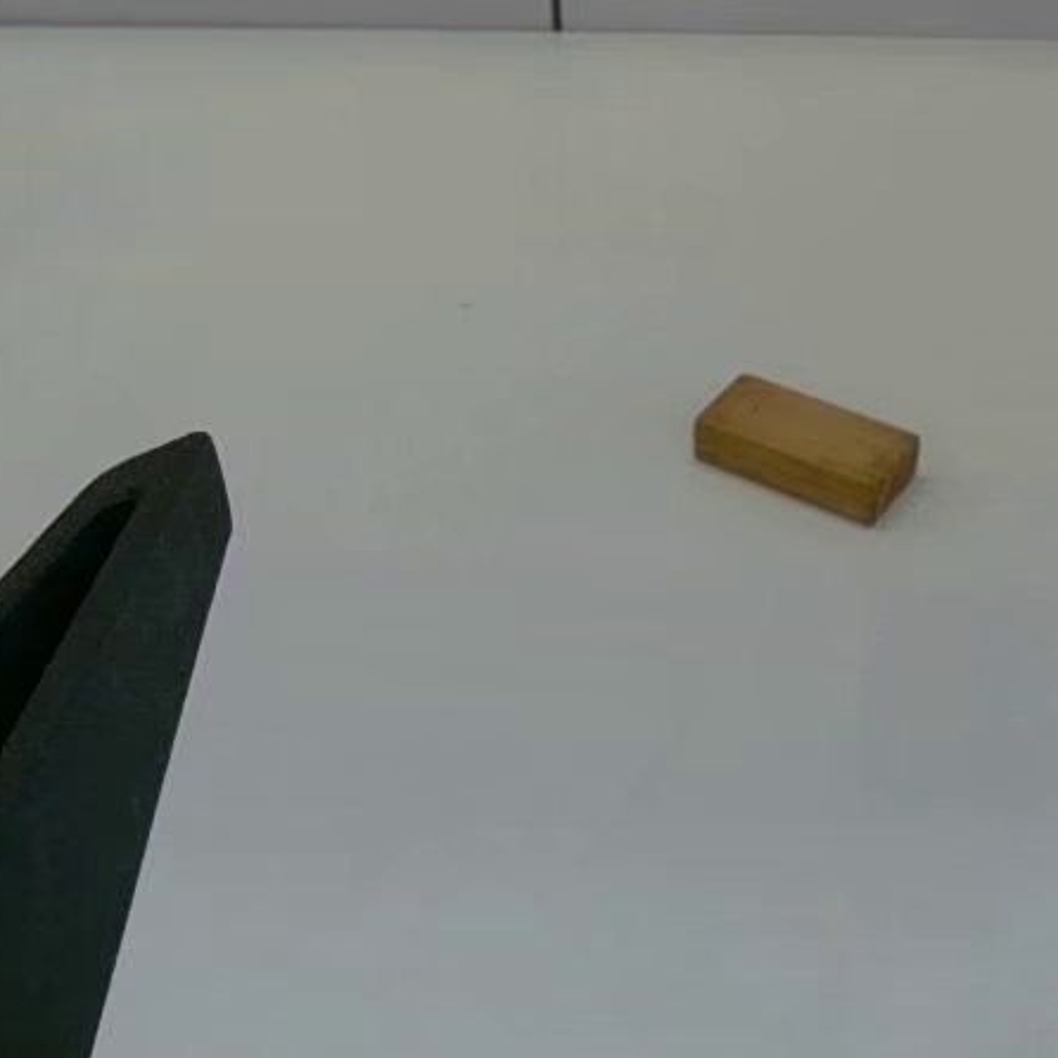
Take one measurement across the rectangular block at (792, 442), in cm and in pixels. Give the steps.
Physical size ≈ 6.4 cm
Opposite edges: (706, 408), (907, 487)
Size in the image = √((907 − 706)² + (487 − 408)²) = 216 px
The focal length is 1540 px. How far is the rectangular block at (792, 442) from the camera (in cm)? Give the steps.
Distance from the camera = focal length × physical size ÷ size in the image = 1540 × 6.4 ÷ 216 = 45.6 cm
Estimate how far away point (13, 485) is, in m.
0.45
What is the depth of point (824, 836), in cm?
34.1
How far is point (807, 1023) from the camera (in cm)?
30.5
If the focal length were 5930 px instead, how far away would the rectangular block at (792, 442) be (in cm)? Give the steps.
Distance from the camera = focal length × physical size ÷ size in the image = 5930 × 6.4 ÷ 216 = 175.7 cm
